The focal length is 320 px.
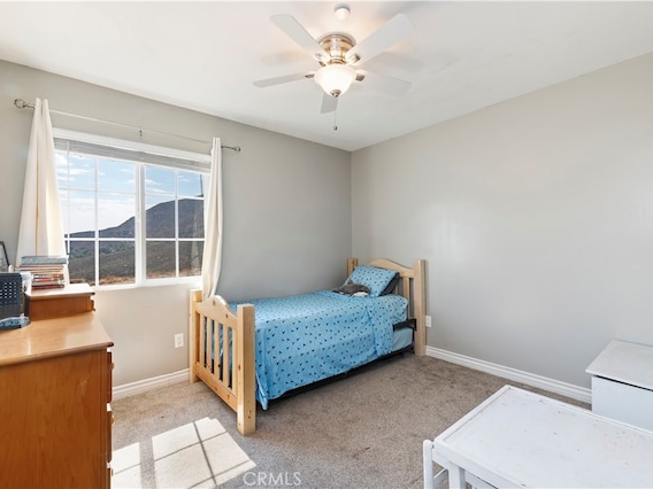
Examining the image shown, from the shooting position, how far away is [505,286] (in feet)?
9.15

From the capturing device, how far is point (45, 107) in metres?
2.16

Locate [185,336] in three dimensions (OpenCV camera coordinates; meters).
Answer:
(-1.23, 0.81, 2.81)

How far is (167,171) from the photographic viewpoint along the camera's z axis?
2.80m

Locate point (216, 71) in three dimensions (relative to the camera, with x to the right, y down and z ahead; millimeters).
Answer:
(-763, -1202, 2230)

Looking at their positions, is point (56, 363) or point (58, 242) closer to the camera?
point (56, 363)

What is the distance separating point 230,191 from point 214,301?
1.16m

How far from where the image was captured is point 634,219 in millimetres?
2155

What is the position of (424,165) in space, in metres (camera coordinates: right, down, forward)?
(1.04, -0.83, 3.38)

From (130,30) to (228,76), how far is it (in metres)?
0.63

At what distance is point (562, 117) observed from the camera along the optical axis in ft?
8.07

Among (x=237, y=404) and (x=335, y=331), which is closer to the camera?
(x=237, y=404)

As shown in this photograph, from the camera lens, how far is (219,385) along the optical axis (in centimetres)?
238

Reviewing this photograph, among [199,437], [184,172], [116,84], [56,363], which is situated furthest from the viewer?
[184,172]

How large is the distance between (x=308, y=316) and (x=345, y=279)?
1.62 m

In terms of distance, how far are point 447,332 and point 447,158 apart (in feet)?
5.68

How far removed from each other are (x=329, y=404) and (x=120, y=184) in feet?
7.80

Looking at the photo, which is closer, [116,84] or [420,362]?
[116,84]

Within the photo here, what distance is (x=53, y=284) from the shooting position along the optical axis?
1856 mm

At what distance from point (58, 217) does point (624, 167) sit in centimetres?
390

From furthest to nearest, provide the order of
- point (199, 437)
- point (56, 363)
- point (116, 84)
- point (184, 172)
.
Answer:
1. point (184, 172)
2. point (116, 84)
3. point (199, 437)
4. point (56, 363)

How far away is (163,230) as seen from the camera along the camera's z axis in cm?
278

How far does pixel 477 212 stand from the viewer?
2964mm
